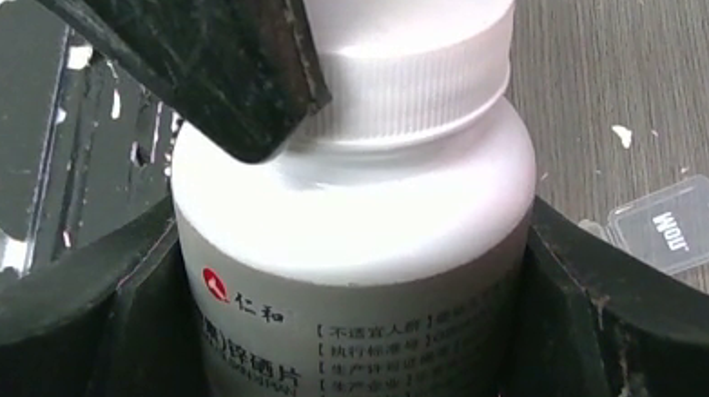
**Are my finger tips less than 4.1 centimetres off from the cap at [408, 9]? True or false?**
False

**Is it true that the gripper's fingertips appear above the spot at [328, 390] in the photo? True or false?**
True

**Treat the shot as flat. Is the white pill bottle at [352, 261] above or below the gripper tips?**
Below

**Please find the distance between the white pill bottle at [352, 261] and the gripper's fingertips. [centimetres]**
6.6 centimetres

